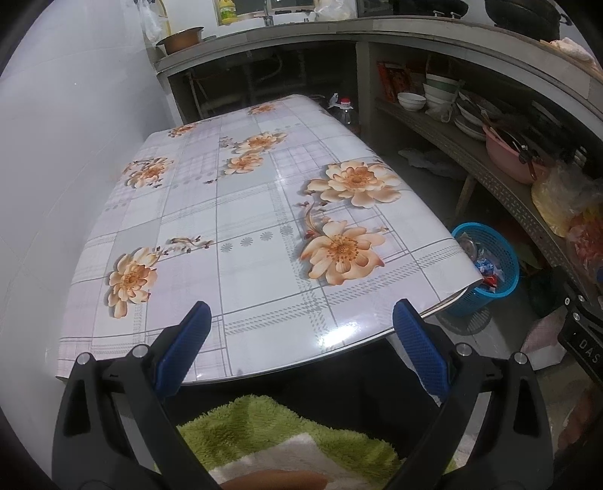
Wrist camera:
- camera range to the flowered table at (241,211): 306 millimeters.
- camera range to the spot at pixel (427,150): 1120 millimeters.
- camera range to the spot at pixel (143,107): 642 millimeters.
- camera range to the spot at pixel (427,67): 804 millimeters.
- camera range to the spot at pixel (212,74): 1192 millimeters.
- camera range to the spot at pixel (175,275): 246 millimeters.
